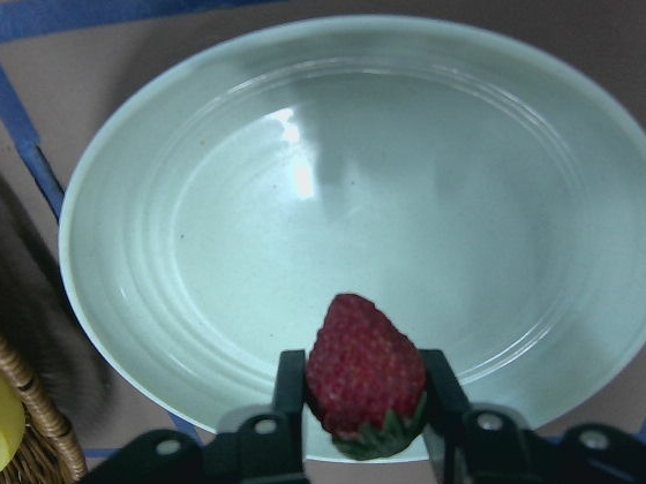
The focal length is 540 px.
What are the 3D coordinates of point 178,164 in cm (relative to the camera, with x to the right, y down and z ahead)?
(-4.4, -2.3, 16.3)

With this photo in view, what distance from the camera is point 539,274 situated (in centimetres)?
18.9

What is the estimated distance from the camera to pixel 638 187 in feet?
0.489

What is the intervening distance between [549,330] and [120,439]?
0.231m

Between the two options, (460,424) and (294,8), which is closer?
(460,424)

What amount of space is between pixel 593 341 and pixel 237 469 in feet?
0.499

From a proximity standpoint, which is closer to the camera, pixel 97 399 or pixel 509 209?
pixel 509 209

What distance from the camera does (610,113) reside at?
0.432 ft

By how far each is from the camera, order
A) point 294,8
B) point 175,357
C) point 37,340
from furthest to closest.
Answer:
point 37,340 → point 175,357 → point 294,8

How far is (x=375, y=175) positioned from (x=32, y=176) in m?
0.115

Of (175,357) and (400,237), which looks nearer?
(400,237)

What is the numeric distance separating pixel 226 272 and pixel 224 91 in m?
0.077

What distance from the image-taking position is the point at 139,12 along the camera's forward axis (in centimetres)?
14.4

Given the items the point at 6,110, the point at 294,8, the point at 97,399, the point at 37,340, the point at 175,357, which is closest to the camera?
the point at 294,8

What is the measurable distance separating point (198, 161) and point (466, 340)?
125 millimetres

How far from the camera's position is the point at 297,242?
0.188 metres

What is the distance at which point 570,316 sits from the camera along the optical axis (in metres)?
0.195

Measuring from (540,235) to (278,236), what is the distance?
0.288ft

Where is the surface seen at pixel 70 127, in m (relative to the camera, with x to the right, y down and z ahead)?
(-0.079, -0.036, 0.169)

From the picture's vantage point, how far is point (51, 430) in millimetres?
215

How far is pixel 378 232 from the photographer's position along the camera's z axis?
18.4cm

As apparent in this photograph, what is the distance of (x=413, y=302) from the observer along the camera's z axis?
0.205m

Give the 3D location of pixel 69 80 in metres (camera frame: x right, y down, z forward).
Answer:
(-0.074, -0.047, 0.158)
